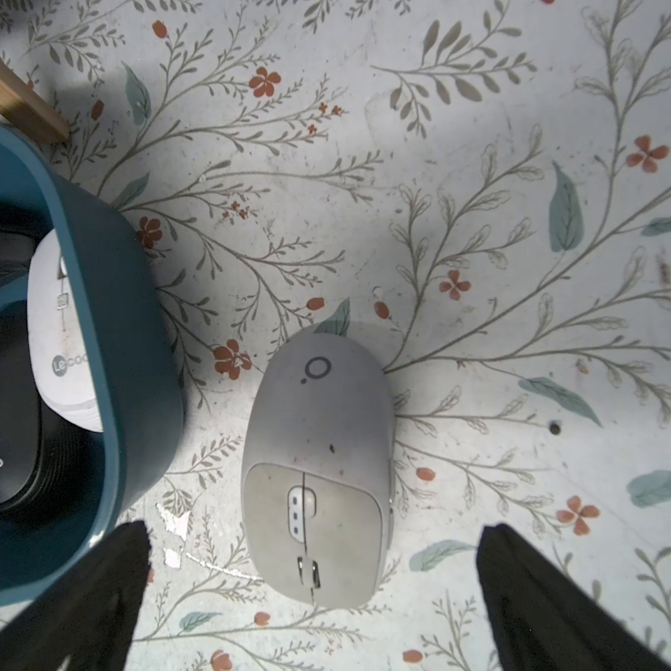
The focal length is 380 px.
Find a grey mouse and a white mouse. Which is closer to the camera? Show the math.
Grey mouse: at (316, 481), depth: about 13.9 cm
White mouse: at (55, 339), depth: about 16.7 cm
Compare the depths: 13.9 < 16.7
Answer: grey mouse
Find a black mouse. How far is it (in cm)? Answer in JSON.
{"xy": [14, 445], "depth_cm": 17.4}
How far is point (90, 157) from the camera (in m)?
0.201
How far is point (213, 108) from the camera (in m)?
0.188
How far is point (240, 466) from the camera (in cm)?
18.7
